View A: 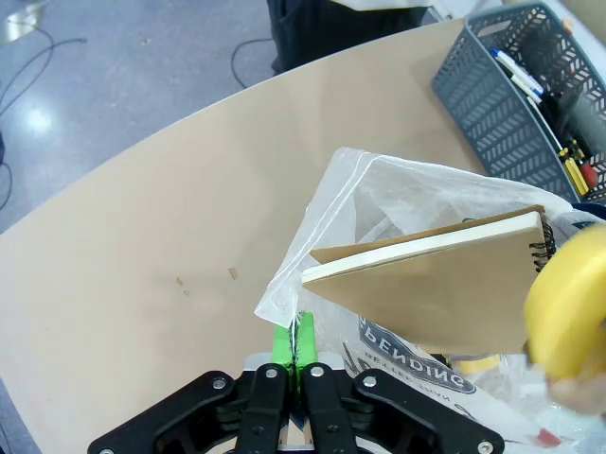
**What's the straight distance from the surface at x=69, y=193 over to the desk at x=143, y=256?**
~0.131 m

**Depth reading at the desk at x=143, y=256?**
~0.351 m

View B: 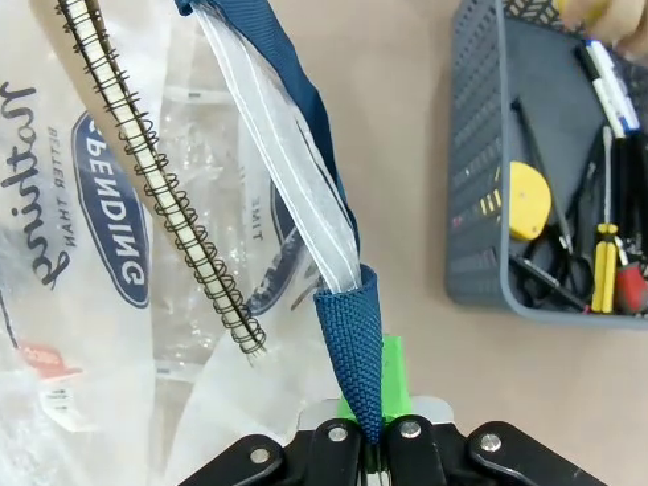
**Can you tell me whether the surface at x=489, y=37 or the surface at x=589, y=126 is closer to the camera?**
the surface at x=489, y=37

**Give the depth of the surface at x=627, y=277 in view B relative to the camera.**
~0.333 m

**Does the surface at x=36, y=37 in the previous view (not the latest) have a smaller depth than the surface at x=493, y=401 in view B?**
no

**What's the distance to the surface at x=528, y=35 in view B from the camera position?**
~0.393 m

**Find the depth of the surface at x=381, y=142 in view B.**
~0.380 m

